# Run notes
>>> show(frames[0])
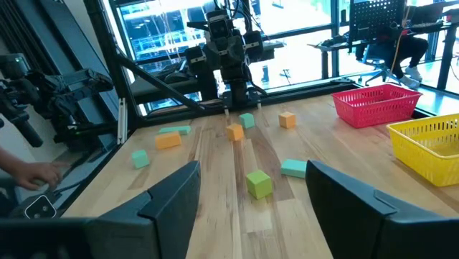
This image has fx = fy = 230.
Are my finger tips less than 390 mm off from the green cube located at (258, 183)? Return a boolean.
True

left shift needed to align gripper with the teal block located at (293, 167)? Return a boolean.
False

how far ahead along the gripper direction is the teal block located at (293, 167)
About 256 mm

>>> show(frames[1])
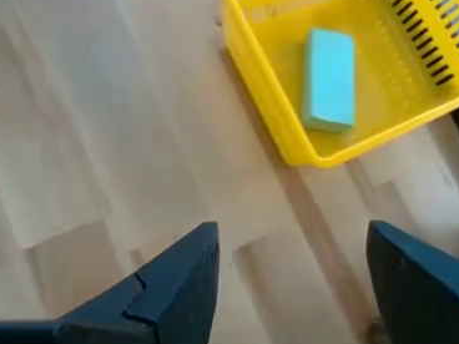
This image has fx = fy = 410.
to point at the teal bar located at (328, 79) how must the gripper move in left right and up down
30 mm to the right; 21 mm up

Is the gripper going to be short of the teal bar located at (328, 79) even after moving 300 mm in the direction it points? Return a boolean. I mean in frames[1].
False

